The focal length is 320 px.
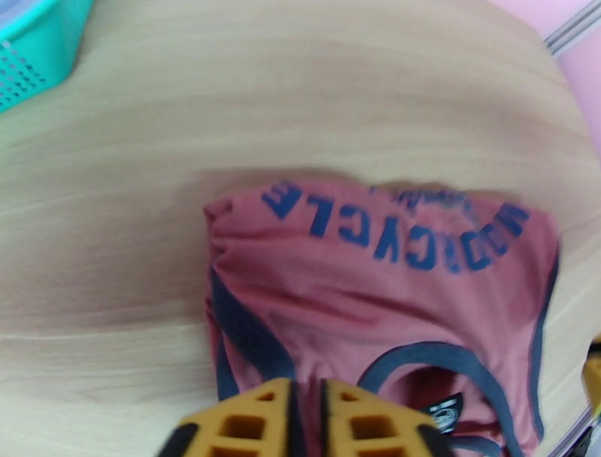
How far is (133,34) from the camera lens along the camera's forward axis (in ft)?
0.630

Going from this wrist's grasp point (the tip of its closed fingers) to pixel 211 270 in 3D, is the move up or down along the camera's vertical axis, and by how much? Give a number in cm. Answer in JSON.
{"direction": "up", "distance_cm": 3.0}

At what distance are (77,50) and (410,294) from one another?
0.321 metres

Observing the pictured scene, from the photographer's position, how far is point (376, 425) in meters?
0.069

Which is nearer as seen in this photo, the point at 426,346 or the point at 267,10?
the point at 426,346

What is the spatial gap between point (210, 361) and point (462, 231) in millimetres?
182

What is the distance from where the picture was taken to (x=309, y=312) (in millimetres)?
160

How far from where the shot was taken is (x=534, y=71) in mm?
331

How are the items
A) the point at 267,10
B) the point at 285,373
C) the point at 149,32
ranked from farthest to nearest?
the point at 267,10 → the point at 149,32 → the point at 285,373

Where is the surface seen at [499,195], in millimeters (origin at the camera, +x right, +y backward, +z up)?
(178, -245, 36)

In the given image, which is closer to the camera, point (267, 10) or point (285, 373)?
point (285, 373)

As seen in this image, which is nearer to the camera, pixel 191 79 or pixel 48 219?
pixel 48 219

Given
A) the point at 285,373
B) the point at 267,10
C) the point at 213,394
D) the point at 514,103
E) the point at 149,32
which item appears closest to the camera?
the point at 285,373

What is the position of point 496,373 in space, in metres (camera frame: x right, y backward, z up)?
(0.143, -0.183, -0.102)

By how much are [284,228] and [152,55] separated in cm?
17.6

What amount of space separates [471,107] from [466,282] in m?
0.182

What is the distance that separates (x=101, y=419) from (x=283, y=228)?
173mm

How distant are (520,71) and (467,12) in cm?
11.4

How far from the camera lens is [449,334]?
177 mm

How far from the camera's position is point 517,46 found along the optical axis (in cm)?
33.3

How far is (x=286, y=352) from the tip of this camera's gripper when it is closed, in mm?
60

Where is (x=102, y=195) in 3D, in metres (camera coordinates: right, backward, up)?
(-0.128, -0.169, 0.026)

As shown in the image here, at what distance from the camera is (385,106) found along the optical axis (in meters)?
0.230

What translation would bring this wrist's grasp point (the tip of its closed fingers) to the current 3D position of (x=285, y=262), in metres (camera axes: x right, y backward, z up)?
(-0.012, -0.071, 0.035)

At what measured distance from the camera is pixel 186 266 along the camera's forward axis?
6.89 inches

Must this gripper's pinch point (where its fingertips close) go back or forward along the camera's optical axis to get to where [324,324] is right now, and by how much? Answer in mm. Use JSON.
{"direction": "forward", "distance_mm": 72}

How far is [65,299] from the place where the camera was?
15.1 cm
